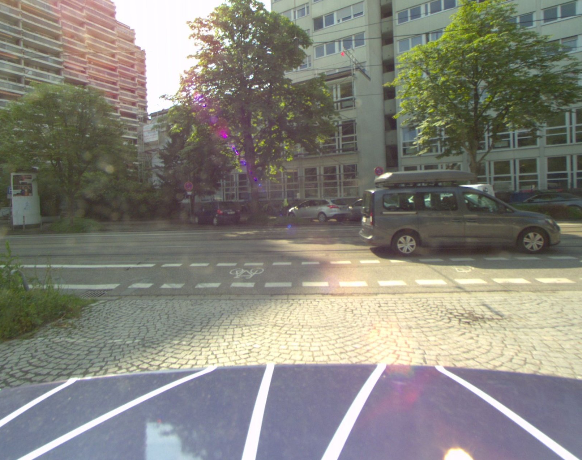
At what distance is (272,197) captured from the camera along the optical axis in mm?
31568

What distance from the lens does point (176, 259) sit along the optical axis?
31.7 feet

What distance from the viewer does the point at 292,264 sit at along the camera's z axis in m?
8.20

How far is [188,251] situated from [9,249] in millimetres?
8190

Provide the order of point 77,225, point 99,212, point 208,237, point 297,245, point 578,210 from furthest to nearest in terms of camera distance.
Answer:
point 99,212 > point 77,225 > point 578,210 > point 208,237 > point 297,245

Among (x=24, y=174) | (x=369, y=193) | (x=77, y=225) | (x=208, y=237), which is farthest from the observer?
(x=24, y=174)

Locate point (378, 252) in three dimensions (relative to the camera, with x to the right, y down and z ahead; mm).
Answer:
(1971, 501, 7734)

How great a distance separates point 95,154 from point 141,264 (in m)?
15.1

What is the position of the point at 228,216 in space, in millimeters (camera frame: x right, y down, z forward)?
(-3778, -840, 19504)

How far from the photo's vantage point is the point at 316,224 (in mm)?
17202

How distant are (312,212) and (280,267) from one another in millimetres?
11766

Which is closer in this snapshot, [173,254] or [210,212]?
[173,254]

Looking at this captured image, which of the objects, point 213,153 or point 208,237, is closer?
point 208,237

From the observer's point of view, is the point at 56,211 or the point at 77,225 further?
the point at 56,211

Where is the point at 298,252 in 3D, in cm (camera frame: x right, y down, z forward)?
(19, 60, 939)

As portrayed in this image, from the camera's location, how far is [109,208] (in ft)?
85.6

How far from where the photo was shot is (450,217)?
24.9ft

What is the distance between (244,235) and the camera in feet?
49.2

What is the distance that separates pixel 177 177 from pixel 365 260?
1941 centimetres

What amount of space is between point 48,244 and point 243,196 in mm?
21010

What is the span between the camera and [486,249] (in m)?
7.68

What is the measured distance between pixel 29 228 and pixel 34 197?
2117 mm

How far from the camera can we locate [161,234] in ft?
56.7
